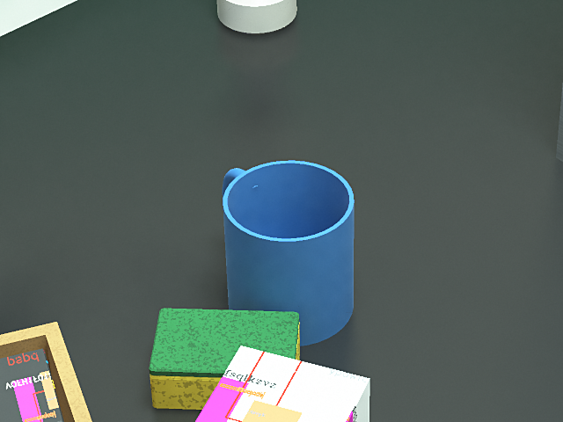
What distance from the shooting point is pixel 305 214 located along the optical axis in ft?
4.062

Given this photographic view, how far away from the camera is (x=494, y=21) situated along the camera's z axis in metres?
1.522

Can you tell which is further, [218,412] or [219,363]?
[219,363]

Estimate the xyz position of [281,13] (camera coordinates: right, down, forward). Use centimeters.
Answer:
(0.0, -16.9, 150.5)

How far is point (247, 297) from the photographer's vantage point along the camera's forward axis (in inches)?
46.86

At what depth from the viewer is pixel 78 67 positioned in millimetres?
1481

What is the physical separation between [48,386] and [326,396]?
16.6 centimetres

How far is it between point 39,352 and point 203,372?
19.6 cm

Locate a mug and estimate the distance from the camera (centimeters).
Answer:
(290, 264), 115.8 centimeters

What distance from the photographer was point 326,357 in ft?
3.920

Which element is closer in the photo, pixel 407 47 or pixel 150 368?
pixel 150 368

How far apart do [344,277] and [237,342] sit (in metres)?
0.090

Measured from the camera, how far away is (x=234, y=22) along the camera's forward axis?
1508 millimetres

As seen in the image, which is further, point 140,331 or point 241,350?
point 140,331

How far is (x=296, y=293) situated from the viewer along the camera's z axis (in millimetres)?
1174

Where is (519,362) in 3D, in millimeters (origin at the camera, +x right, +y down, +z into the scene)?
(161, 103, 1186)

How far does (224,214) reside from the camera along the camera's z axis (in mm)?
1173

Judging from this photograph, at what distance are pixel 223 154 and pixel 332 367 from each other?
25.7 centimetres
